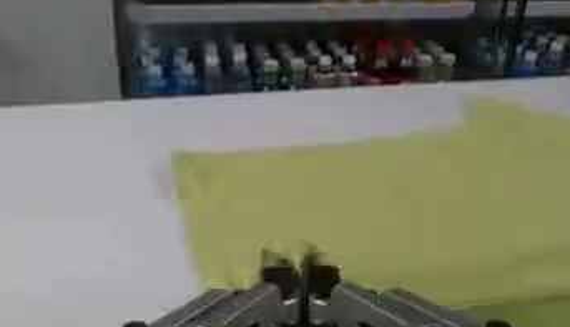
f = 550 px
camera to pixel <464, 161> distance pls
Somewhere near 51.0 cm.
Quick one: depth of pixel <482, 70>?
Looks like 148.8 cm.
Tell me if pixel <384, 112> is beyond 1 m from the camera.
no
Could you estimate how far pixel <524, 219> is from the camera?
Estimated at 42.9 cm.
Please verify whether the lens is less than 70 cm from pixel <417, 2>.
no
